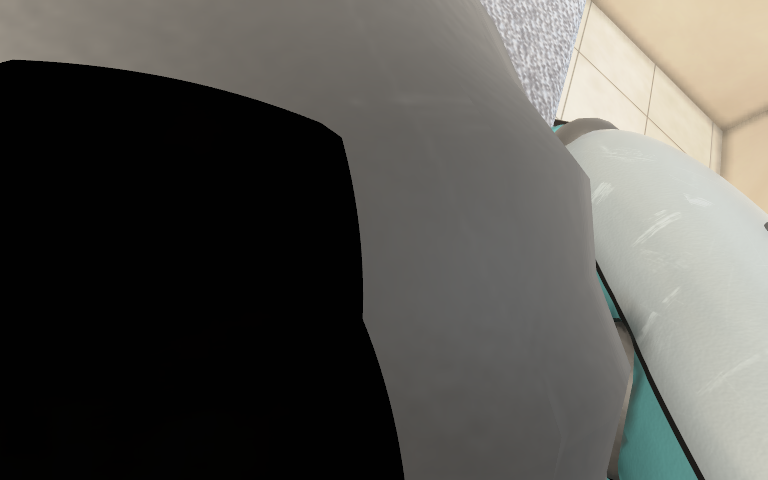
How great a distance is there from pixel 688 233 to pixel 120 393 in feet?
0.251

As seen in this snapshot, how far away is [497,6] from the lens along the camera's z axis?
578 mm

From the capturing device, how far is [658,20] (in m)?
2.119

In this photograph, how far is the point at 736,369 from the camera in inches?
3.14

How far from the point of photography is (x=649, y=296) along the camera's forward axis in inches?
3.72

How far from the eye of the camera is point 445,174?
0.89 inches

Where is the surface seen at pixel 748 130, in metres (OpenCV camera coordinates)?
(1.161, -0.349, 2.248)

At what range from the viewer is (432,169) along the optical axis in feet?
0.073

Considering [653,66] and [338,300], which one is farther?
[653,66]

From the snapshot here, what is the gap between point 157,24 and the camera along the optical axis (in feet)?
0.065

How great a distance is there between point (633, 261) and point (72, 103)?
75mm

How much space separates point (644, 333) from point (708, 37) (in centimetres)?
230.9

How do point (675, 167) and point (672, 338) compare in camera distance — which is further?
point (675, 167)

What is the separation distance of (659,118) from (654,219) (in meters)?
2.208

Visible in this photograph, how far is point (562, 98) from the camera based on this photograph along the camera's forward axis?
1.868m

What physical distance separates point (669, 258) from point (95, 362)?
7.4 cm

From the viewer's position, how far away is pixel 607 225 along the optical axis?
109 mm

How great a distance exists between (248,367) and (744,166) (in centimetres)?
238.4

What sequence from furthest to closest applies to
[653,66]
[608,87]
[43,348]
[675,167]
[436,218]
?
[653,66] > [608,87] > [675,167] > [43,348] > [436,218]

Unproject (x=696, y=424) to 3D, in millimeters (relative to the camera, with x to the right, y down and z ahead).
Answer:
(35, 21, 79)

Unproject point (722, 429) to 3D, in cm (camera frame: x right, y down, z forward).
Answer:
(3.7, 2.1, 7.6)

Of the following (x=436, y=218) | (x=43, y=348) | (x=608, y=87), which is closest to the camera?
(x=436, y=218)

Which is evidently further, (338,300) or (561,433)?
(338,300)
